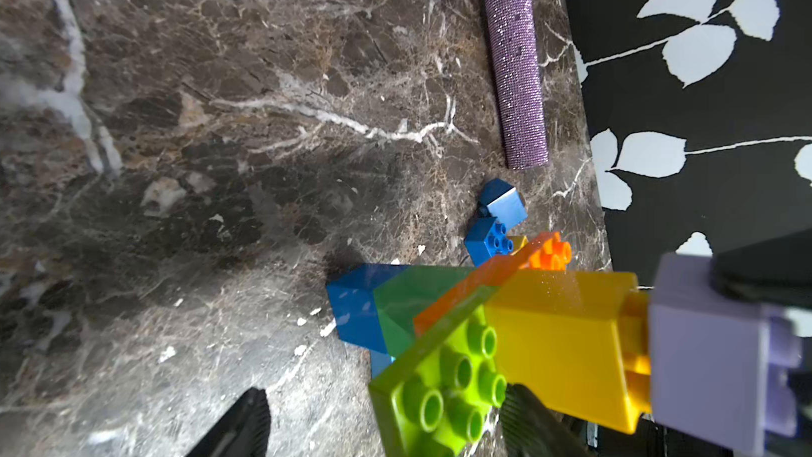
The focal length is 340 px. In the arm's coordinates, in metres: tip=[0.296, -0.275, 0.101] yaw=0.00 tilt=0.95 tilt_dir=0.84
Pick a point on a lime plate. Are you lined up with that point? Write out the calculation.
Lime plate: at (439, 400)
Where the gripper would land, going straight down: (380, 399)
Gap right in the picture ≈ 0.008 m
Gap up in the picture ≈ 0.001 m
Picture right, in the arm's axes = (cos(yaw), sin(yaw)) = (cos(0.00), sin(0.00)) = (1.000, 0.000)
Picture up, in the arm's axes = (-sin(yaw), cos(yaw)) = (0.000, 1.000)
Move = gap right * picture right + gap up * picture up = 0.008 * (1.000, 0.000) + 0.001 * (0.000, 1.000) = (0.008, 0.001) m
Target = tip + move = (0.296, -0.275) + (0.008, 0.001) = (0.304, -0.274) m
Distance to move = sqrt(0.008^2 + 0.001^2) = 0.008 m
Lined up (within 0.02 m)? 0.008 < 0.02, so yes
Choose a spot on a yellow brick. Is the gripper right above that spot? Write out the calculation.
Yellow brick: at (563, 339)
Where the gripper would land, going straight down: (380, 399)
Gap right in the picture ≈ 0.038 m
Gap up in the picture ≈ 0.015 m
Picture right, in the arm's axes = (cos(yaw), sin(yaw)) = (cos(0.00), sin(0.00)) = (1.000, 0.000)
Picture up, in the arm's axes = (-sin(yaw), cos(yaw)) = (0.000, 1.000)
Move = gap right * picture right + gap up * picture up = 0.038 * (1.000, 0.000) + 0.015 * (0.000, 1.000) = (0.038, 0.015) m
Target = tip + move = (0.296, -0.275) + (0.038, 0.015) = (0.334, -0.260) m
Distance to move = sqrt(0.038^2 + 0.015^2) = 0.041 m
Lined up (within 0.02 m)? 0.041 >= 0.02, so no
